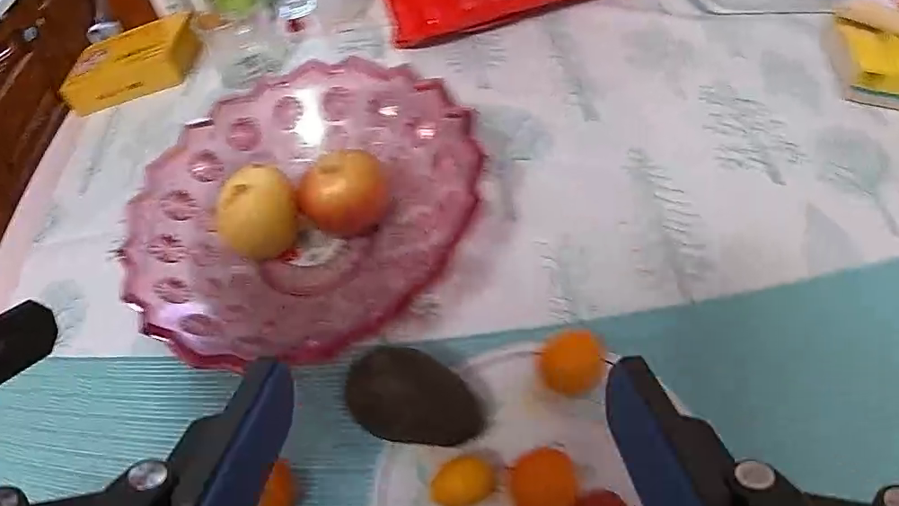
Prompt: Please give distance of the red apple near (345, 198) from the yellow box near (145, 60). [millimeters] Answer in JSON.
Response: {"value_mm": 386}

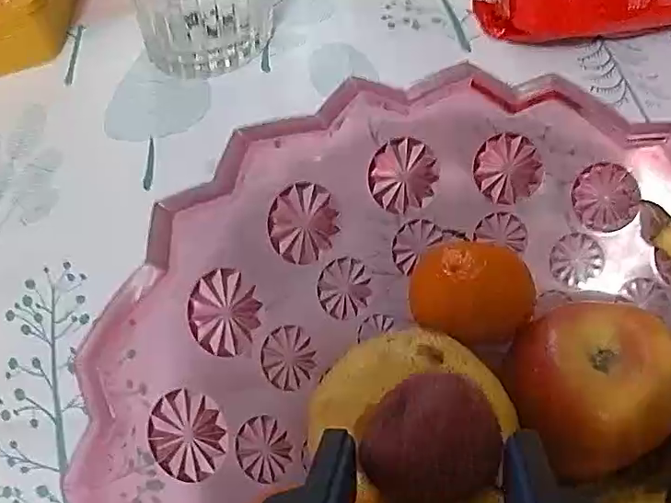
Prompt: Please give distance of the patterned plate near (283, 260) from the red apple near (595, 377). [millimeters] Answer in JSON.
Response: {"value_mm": 114}

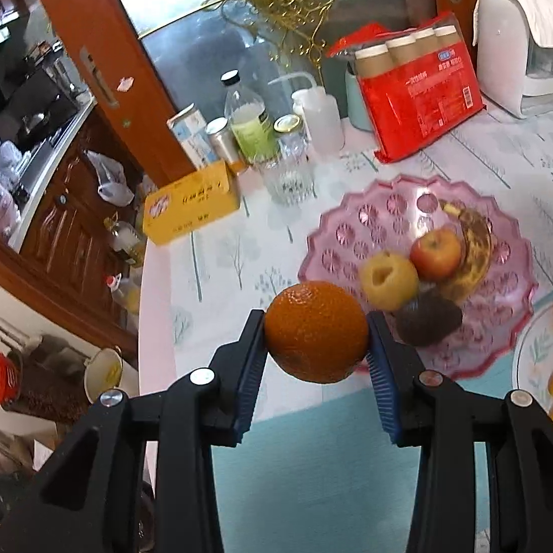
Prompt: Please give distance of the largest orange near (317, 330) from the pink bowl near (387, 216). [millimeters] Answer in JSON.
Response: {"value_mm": 340}

